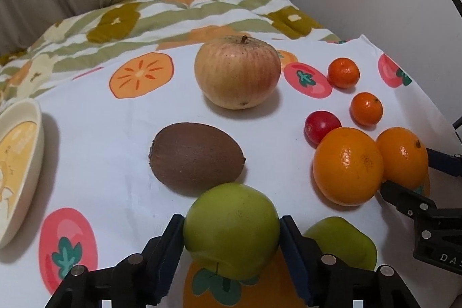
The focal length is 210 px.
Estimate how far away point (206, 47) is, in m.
0.144
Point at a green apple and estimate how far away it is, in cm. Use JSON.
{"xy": [232, 230], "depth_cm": 9.3}
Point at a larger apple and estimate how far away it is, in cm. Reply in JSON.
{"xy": [237, 71], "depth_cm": 13.7}
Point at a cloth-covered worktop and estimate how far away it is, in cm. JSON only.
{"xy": [126, 169], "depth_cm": 15.5}
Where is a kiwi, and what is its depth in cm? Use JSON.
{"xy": [197, 157], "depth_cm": 12.7}
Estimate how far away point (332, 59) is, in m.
0.243
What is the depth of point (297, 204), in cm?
14.9
